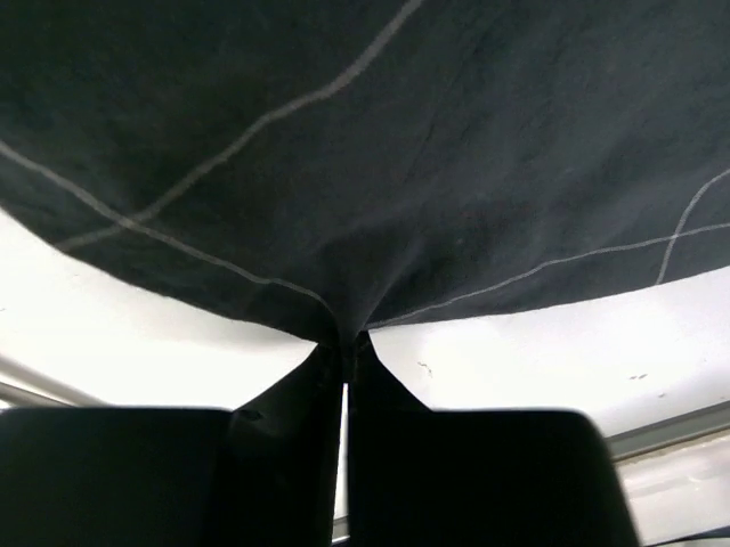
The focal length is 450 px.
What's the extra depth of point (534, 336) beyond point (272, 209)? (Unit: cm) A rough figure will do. 6cm.
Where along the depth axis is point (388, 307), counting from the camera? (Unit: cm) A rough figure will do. 14cm.
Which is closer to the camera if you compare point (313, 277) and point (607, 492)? Point (607, 492).
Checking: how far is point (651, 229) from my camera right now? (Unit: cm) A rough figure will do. 13cm.
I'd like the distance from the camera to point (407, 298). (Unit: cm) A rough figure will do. 14cm.
